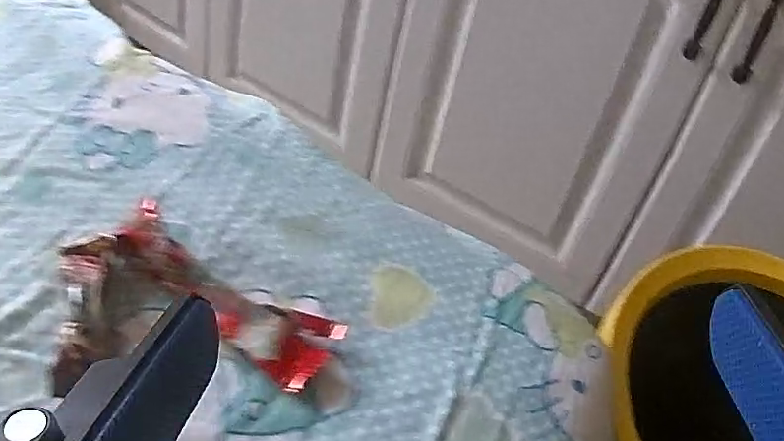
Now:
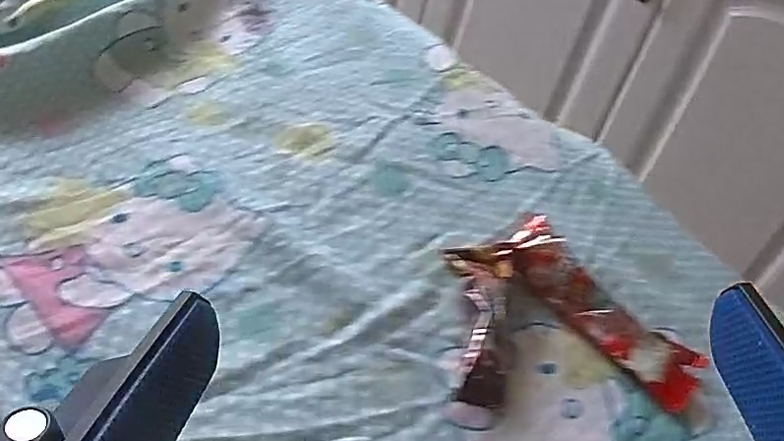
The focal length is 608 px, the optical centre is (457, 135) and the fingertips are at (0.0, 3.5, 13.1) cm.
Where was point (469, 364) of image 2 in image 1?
[55, 359]
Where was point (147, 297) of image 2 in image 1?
out of view
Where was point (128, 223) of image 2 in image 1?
out of view
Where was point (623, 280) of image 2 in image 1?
[258, 249]
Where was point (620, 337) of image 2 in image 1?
[228, 314]
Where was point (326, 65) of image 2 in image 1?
[2, 84]
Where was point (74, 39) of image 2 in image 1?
out of view
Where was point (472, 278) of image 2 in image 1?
[71, 272]
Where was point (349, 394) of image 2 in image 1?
out of view
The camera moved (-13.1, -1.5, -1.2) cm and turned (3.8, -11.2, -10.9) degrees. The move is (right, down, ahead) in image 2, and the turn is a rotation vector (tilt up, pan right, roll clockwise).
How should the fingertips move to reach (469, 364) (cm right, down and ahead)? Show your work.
In image 1: (55, 359)
Lens distortion: too large to triangulate
Depth by eye ≈ 21.2 cm
Right of the camera ≈ 0.5 cm
Down from the camera ≈ 8.4 cm
Offset = (right, down, depth) − fingertips = (0.5, 8.4, 21.2) − (0.0, 3.5, 13.1) = (0.5, 4.9, 8.1) cm
If I closed now, would that point be between the fingertips? no
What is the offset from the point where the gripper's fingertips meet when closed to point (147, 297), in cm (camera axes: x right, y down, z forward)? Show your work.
In image 1: out of view, so can't triangulate
Depth by eye ≈ 20.3 cm
Right of the camera ≈ -11.8 cm
Down from the camera ≈ 6.2 cm
Offset = (right, down, depth) − fingertips = (-11.8, 6.2, 20.3) − (0.0, 3.5, 13.1) = (-11.8, 2.7, 7.2) cm
If I closed now, would that point be between the fingertips? no
